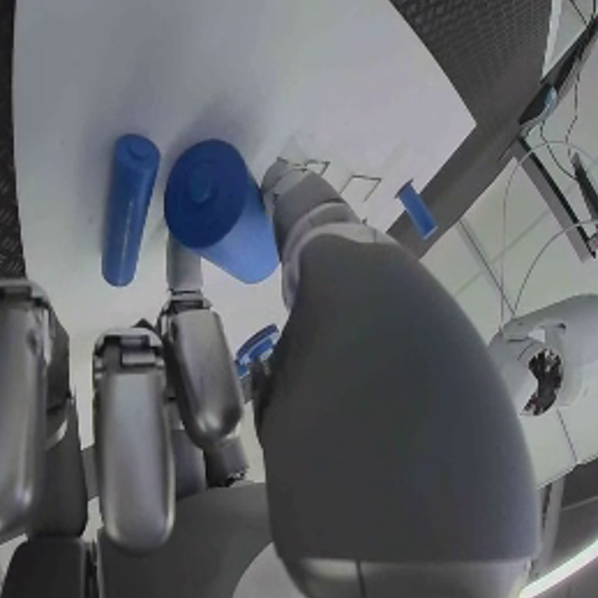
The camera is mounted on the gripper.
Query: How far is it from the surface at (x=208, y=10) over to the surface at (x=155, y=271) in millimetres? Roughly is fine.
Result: 100
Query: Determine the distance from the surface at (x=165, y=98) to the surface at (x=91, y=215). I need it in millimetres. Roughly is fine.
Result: 42
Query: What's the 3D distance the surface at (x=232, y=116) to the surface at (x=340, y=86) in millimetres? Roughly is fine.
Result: 56
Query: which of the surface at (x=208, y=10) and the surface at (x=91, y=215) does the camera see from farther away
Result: surface at (x=91, y=215)
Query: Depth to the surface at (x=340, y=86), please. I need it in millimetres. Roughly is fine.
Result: 129
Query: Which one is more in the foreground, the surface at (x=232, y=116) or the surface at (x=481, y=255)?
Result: surface at (x=232, y=116)
